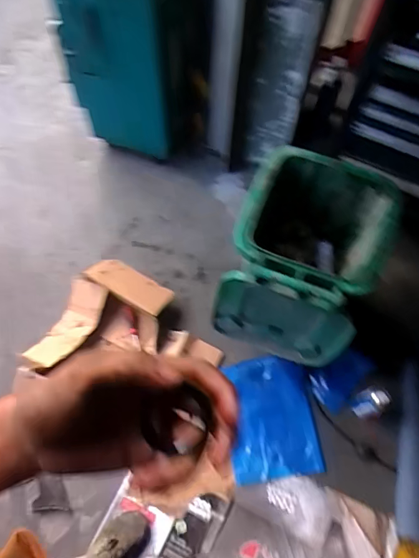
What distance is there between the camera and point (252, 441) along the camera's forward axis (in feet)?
4.372

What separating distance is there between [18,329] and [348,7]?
1.829 metres

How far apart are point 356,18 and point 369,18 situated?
0.057 meters

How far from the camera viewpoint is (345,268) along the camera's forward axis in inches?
52.60

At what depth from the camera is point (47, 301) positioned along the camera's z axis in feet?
4.890

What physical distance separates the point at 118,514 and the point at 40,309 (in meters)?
0.709

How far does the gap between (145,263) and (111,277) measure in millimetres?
176

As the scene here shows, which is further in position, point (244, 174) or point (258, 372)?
point (244, 174)

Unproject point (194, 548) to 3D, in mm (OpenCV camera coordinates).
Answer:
(-41, 753, 1193)

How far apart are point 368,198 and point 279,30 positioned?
576 millimetres

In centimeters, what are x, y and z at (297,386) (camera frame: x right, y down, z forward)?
(29.6, 36.0, 143.1)

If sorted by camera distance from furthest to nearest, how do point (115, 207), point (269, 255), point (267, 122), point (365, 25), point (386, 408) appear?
point (365, 25) → point (115, 207) → point (267, 122) → point (386, 408) → point (269, 255)

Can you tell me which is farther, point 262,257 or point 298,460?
point 298,460

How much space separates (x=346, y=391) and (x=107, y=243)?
3.457ft

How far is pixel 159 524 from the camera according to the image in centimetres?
120.8

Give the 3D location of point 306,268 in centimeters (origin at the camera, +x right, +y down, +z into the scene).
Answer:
(24.3, -2.6, 107.1)

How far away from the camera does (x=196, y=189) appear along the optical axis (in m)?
1.767

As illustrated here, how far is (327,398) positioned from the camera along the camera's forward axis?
4.623 ft

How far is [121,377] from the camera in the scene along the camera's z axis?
0.248 metres

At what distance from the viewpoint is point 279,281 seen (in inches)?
41.00

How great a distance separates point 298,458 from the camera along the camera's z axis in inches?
51.42

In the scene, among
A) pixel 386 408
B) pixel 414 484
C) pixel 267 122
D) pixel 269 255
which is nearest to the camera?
pixel 269 255

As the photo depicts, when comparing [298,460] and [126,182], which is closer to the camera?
[298,460]
